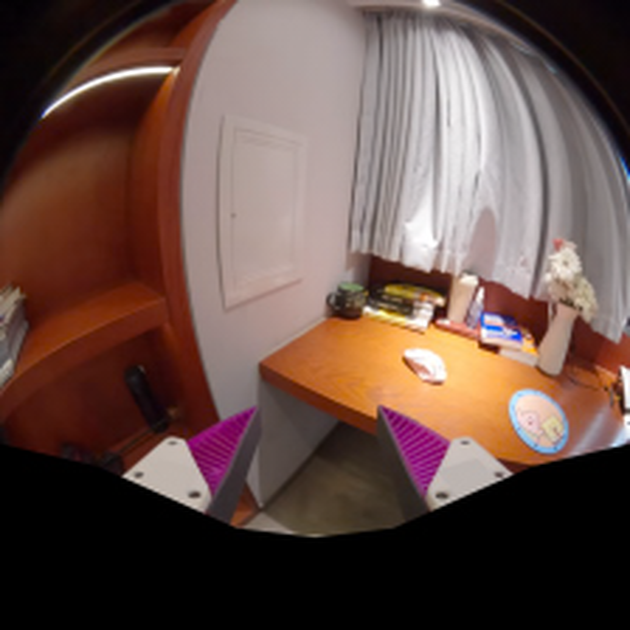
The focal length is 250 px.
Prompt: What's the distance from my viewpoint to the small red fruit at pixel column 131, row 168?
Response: Not in the image

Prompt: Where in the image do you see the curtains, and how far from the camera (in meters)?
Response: column 479, row 142, 0.445 meters

